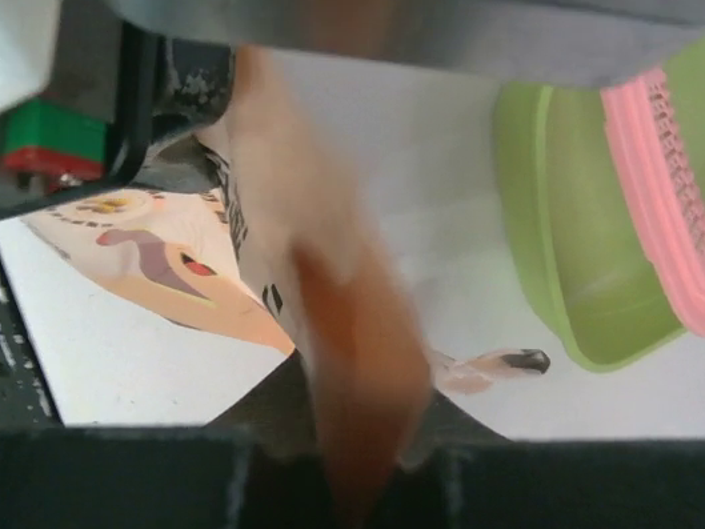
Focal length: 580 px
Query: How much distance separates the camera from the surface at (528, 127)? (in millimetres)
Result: 391 mm
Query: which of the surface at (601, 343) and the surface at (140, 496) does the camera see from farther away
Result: the surface at (601, 343)
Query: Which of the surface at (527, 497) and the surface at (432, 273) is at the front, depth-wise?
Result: the surface at (527, 497)
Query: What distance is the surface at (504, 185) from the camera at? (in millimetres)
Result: 456 mm
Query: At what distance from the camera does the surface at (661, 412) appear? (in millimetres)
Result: 662 mm
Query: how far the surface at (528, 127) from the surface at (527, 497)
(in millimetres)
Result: 391 mm
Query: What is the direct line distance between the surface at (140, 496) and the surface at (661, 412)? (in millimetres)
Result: 747 mm
